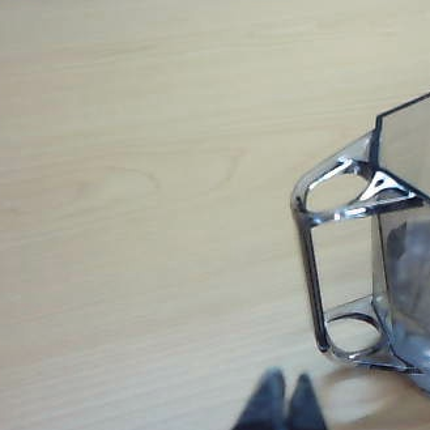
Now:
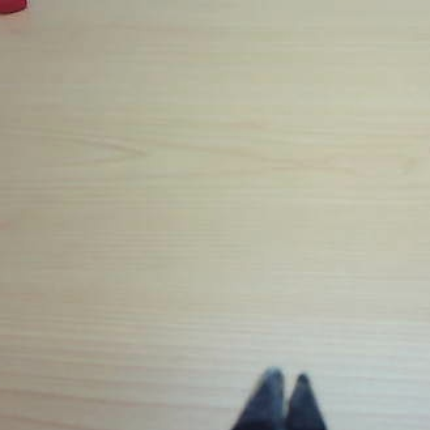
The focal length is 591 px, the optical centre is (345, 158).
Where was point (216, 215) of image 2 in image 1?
out of view
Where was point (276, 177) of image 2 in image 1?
out of view
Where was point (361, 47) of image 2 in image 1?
[35, 75]
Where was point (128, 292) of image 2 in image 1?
out of view
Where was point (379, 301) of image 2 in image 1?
[36, 342]
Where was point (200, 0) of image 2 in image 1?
out of view
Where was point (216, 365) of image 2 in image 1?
out of view
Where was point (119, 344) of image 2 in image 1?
out of view
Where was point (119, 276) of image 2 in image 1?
out of view
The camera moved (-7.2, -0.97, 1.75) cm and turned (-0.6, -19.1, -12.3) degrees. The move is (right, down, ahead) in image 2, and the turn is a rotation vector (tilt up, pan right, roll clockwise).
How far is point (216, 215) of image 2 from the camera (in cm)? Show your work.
Same point in image 1: out of view, so can't triangulate
Estimated depth: about 32.8 cm
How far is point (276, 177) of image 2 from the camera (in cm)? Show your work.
Same point in image 1: out of view, so can't triangulate
Estimated depth: about 35.6 cm
